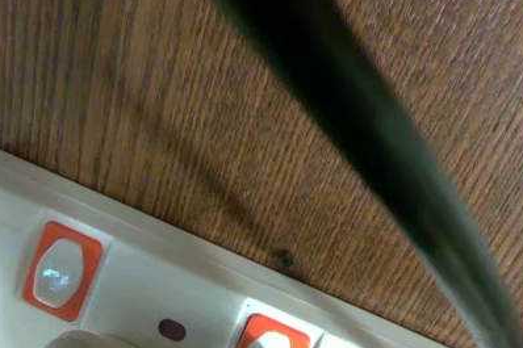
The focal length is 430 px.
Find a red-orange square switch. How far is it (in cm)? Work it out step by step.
Pixel: (67, 254)
Opposite edges: (31, 260), (91, 283)
Size in pixels = √((91 − 31)² + (283 − 260)²) = 64 px
True size ≈ 1.6 cm
Depth = focal length × true size ÷ size in pixels = 430 × 1.6 ÷ 64 = 10.8 cm
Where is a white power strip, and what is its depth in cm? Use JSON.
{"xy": [172, 296], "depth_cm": 10.0}
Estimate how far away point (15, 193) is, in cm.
10.2
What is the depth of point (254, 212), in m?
0.112
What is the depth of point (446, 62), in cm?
9.0
